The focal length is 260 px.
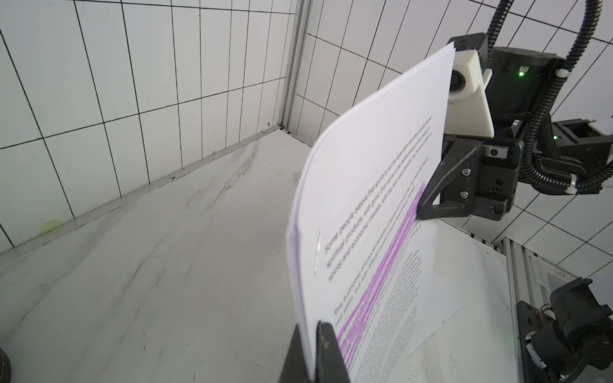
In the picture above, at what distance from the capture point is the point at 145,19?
16.14 inches

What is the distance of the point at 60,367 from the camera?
0.302 metres

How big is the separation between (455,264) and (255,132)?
0.615 m

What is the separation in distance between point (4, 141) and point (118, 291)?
9.03 inches

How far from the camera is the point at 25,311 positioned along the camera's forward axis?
0.331 metres

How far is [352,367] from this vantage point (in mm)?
145

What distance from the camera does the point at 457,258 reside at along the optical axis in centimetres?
58.7

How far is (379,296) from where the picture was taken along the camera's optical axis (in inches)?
6.33

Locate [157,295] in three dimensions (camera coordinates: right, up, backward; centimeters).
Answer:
(-21.1, -13.8, -38.0)

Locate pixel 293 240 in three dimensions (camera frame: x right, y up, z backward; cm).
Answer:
(-0.4, -1.3, -7.5)

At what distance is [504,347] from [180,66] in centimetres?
74.9

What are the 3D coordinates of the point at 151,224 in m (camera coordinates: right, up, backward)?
(-0.269, -0.053, -0.463)

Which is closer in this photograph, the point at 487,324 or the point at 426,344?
the point at 426,344

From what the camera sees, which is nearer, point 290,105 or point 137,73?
point 137,73

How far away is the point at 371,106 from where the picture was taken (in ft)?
0.325

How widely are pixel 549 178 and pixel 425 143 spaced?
19.4 cm

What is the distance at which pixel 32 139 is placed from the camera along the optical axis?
1.194 feet

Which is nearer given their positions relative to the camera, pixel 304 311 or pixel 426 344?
pixel 304 311

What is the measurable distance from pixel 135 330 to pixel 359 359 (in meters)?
0.321

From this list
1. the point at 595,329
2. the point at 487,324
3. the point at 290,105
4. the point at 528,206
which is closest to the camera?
the point at 595,329

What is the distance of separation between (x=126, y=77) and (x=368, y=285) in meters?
0.486

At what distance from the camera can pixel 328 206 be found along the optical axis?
0.291ft

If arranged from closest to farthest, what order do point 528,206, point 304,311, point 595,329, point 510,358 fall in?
1. point 304,311
2. point 595,329
3. point 510,358
4. point 528,206
